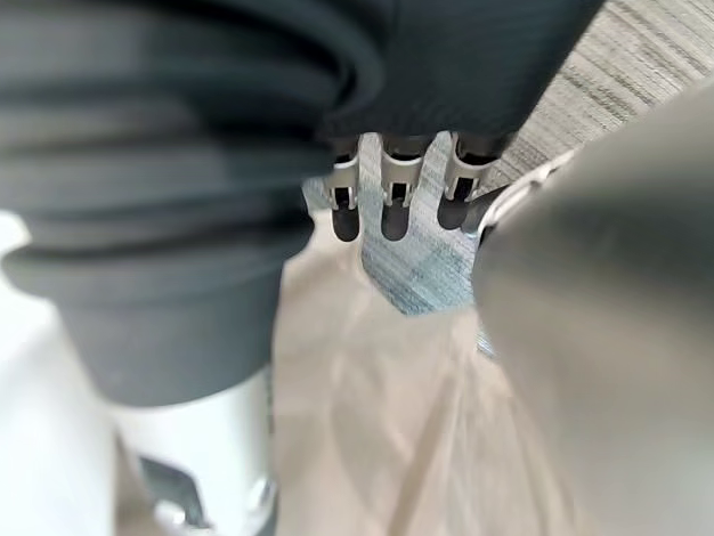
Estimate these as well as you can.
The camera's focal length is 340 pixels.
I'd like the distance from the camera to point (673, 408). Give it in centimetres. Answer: Close to 9.7 cm.
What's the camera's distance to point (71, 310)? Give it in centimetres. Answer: Maybe 5.3 cm.
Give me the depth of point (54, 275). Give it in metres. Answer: Estimated at 0.050 m.
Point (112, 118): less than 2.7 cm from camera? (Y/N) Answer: N
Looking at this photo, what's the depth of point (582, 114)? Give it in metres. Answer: That's 0.524 m.
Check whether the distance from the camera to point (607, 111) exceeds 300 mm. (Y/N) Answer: Y
